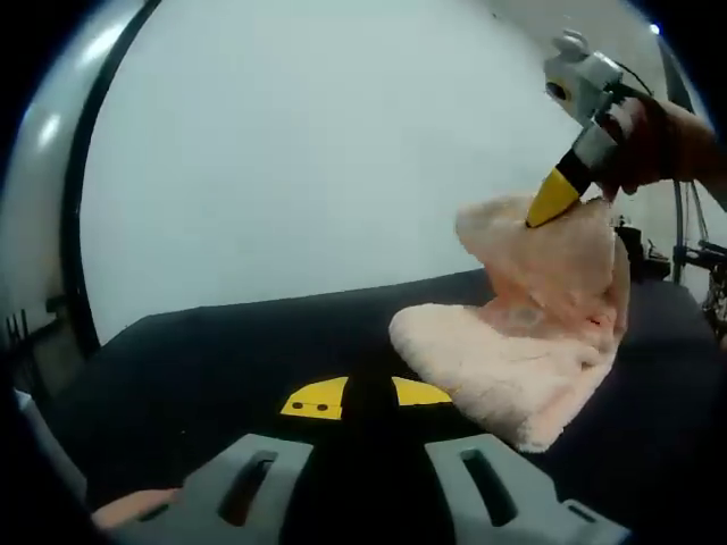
* **the spot at pixel (432, 405) depth (from camera) (m):** 0.08
* **distance the spot at pixel (375, 184) to the spot at pixel (437, 133) (m):** 0.26
* **depth reading for the spot at pixel (459, 271) (m):** 0.64
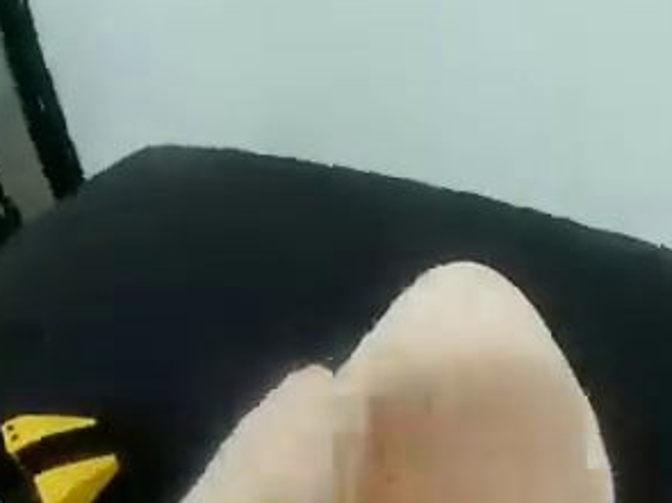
* **the spot at pixel (58, 48) depth (from camera) (m):** 0.58
* **distance the spot at pixel (128, 342) to the spot at pixel (105, 422) (m):** 0.07
* **depth reading for the spot at pixel (661, 415) (m):** 0.24
